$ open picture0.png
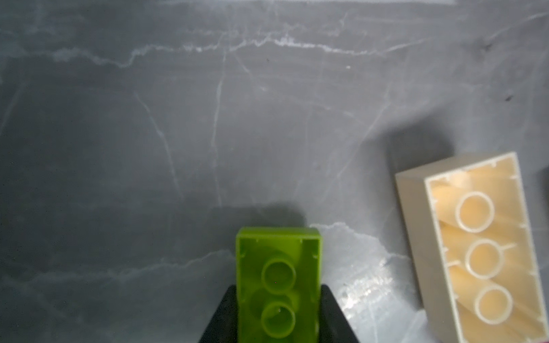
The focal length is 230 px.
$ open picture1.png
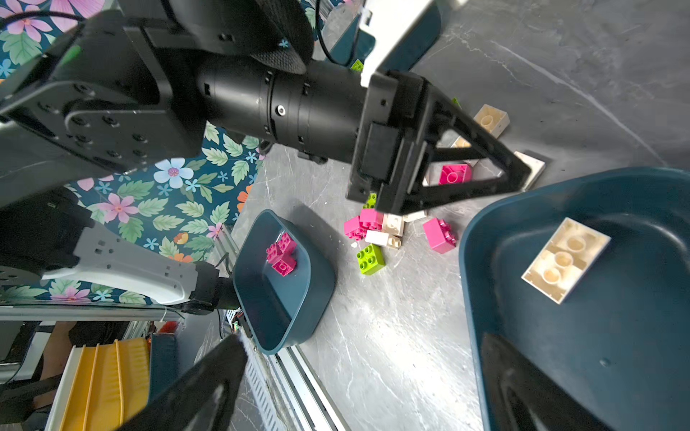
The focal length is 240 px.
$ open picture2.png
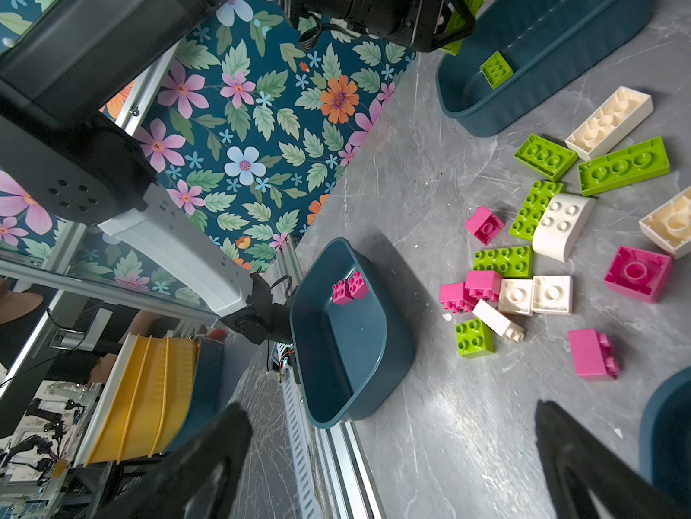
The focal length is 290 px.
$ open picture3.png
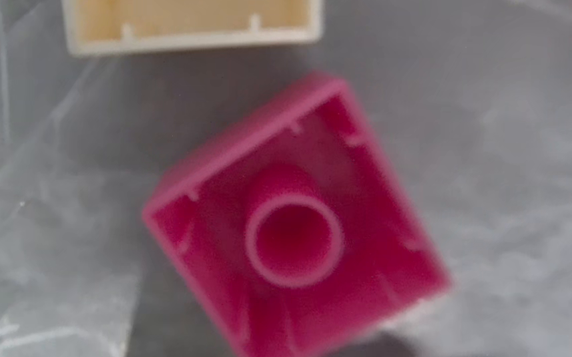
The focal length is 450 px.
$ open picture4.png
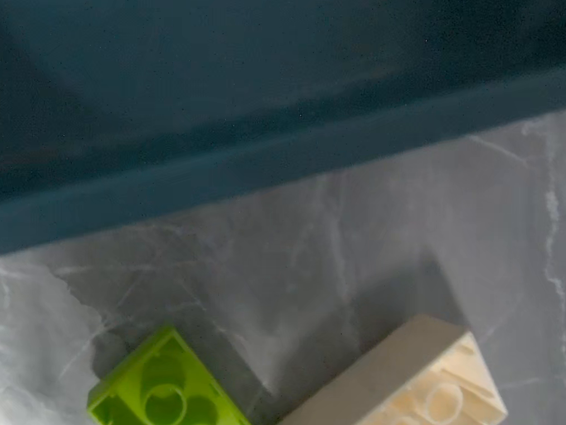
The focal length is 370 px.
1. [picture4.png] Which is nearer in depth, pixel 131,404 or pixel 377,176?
pixel 131,404
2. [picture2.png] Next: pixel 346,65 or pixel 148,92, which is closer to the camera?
pixel 148,92
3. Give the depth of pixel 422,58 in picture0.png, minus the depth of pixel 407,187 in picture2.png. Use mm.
-398
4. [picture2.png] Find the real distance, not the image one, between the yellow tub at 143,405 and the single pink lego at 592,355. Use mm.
826
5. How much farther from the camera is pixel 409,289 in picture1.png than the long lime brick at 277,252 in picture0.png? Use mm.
235
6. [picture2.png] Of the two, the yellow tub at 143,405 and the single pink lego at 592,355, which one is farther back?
yellow tub
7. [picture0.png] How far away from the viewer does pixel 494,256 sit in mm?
77
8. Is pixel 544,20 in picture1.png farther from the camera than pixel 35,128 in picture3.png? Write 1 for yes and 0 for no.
1
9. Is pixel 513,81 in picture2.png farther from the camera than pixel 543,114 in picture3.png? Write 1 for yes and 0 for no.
1
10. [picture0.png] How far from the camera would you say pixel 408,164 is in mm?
95
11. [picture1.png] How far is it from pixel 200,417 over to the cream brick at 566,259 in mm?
259
